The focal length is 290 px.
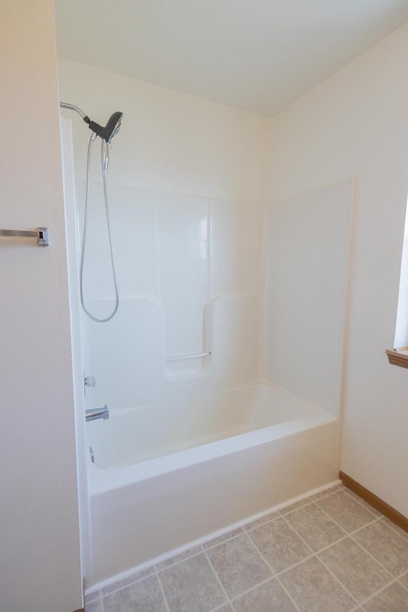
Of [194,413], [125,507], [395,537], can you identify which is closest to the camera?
[125,507]

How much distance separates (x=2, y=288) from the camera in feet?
2.72

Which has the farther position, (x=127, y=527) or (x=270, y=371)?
(x=270, y=371)

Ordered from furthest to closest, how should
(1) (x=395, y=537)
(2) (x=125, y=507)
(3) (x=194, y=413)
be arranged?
1. (3) (x=194, y=413)
2. (1) (x=395, y=537)
3. (2) (x=125, y=507)

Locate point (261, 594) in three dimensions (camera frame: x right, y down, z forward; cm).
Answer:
(23, 115, 116)

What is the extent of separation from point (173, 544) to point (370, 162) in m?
2.10

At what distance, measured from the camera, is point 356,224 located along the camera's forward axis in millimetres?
1581

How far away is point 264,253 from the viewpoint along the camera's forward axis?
2.23 m

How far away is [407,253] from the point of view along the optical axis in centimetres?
139

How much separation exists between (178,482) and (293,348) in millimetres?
1171

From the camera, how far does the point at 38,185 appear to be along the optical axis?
828mm

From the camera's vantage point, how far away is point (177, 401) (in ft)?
6.58

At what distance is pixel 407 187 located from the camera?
135 centimetres

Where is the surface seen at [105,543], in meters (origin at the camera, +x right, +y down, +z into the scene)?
(-0.40, 0.95, 1.17)

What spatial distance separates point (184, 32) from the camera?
4.42ft

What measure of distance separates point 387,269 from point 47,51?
161 cm

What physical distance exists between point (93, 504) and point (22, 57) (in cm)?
149

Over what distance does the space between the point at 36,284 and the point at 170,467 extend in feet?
3.07

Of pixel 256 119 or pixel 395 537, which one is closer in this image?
pixel 395 537

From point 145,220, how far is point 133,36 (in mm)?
880

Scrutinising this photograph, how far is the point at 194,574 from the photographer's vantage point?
123cm

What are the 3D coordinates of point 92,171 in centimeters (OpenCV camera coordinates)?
(-64, -77, 163)
